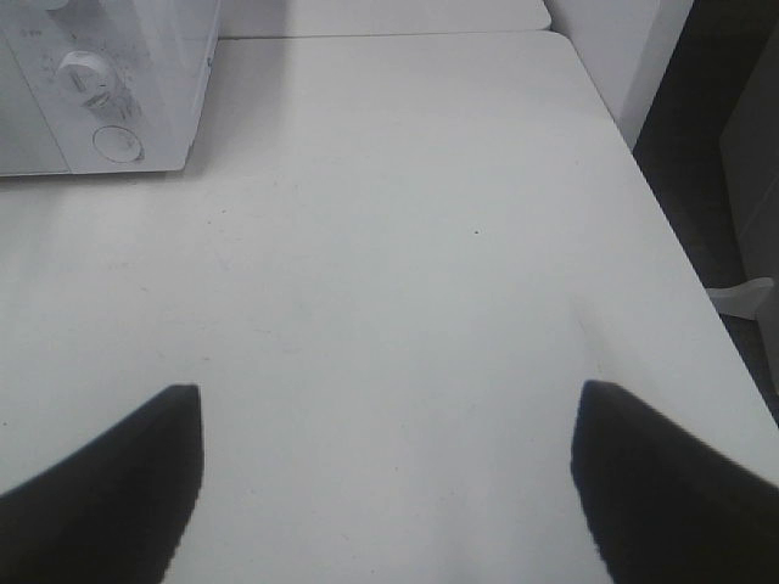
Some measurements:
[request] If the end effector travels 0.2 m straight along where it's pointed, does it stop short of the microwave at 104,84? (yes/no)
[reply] Yes
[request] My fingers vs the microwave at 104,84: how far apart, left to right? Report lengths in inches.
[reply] left by 7.6
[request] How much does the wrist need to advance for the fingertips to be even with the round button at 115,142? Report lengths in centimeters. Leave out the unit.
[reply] 39.0
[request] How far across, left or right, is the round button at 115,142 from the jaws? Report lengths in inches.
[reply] left by 8.2
